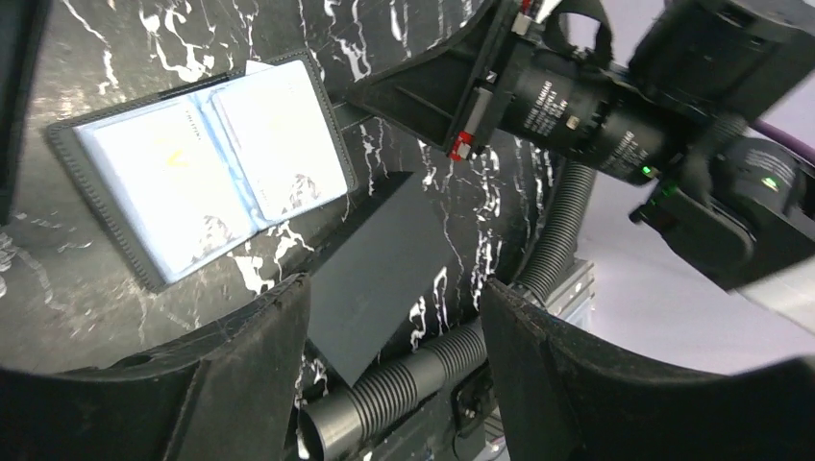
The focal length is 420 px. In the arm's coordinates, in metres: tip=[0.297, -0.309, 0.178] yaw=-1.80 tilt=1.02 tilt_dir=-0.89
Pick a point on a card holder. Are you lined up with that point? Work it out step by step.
Card holder: at (210, 158)
Going straight down, the gripper lands at: (215, 235)
Gap right in the image ≈ 0.000 m
Gap up in the image ≈ 0.047 m
Image right, in the arm's axes = (cos(yaw), sin(yaw)) = (cos(-1.80), sin(-1.80)) = (-0.227, -0.974)
Image up, in the arm's axes = (-sin(yaw), cos(yaw)) = (0.974, -0.227)
Move = gap right × image right + gap up × image up = 0.000 × (-0.227, -0.974) + 0.047 × (0.974, -0.227) = (0.046, -0.011) m
Goal = tip + move = (0.297, -0.309) + (0.046, -0.011) = (0.343, -0.320) m
Length of the move = √(0.046² + (-0.011)²) = 0.047 m
Lined up (within 0.02 m)? 0.047 ≥ 0.02, so no
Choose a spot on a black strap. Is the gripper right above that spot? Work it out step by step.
Black strap: at (564, 47)
Going straight down, the gripper lands at: (215, 235)
Gap right in the image ≈ 0.145 m
Gap up in the image ≈ 0.113 m
Image right, in the arm's axes = (cos(yaw), sin(yaw)) = (cos(-1.80), sin(-1.80)) = (-0.227, -0.974)
Image up, in the arm's axes = (-sin(yaw), cos(yaw)) = (0.974, -0.227)
Move = gap right × image right + gap up × image up = 0.145 × (-0.227, -0.974) + 0.113 × (0.974, -0.227) = (0.077, -0.167) m
Goal = tip + move = (0.297, -0.309) + (0.077, -0.167) = (0.374, -0.476) m
Length of the move = √(0.077² + (-0.167)²) = 0.184 m
Lined up (within 0.02 m)? 0.184 ≥ 0.02, so no
